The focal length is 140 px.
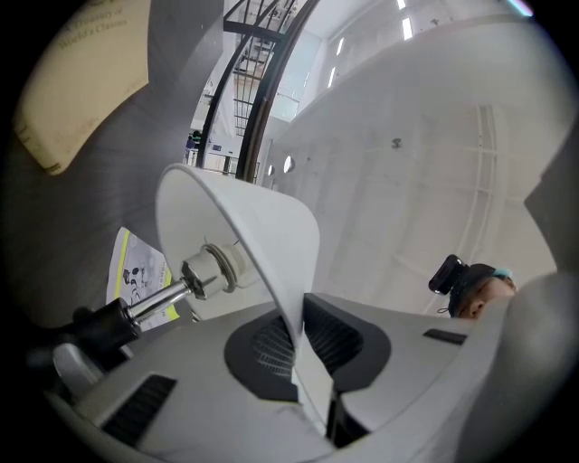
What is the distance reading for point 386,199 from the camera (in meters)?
2.030

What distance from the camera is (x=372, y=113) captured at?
6.567 feet

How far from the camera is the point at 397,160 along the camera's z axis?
1.791 m

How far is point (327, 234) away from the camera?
3.142 m

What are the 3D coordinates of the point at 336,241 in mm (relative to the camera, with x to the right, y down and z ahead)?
(934, 265, 2921)

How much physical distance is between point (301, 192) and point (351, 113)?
2.409 m

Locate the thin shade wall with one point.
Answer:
(245, 225)

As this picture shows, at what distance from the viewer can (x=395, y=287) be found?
1846mm

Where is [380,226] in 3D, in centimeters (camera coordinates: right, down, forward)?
(150.1, -5.9, 213.4)

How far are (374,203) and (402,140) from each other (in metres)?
1.204

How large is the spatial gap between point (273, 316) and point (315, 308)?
31mm

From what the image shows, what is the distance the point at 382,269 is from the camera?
2.072 m

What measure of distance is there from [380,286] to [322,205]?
2.154 metres

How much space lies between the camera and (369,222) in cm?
230.1

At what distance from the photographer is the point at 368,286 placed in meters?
2.247

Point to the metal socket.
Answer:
(213, 269)
